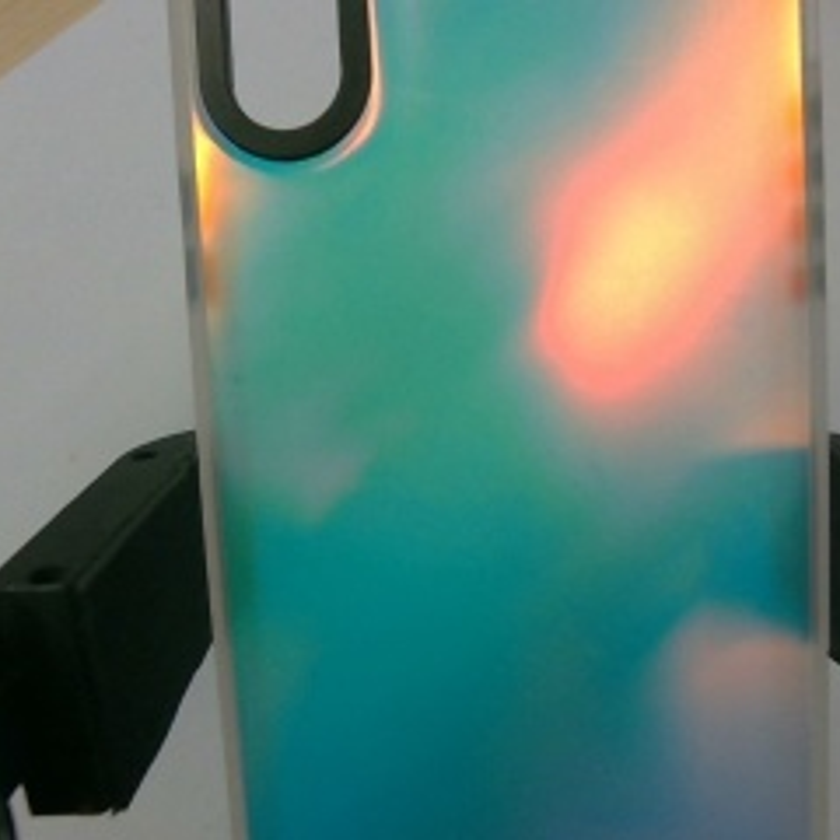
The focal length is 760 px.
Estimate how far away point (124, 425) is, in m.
0.218
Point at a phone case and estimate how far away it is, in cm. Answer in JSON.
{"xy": [502, 421], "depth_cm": 7.8}
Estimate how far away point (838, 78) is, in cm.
25.5
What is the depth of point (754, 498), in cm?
7.9
